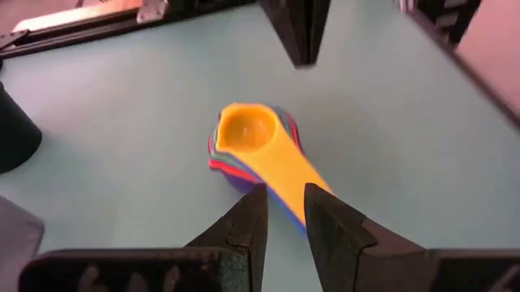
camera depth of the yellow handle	23 cm
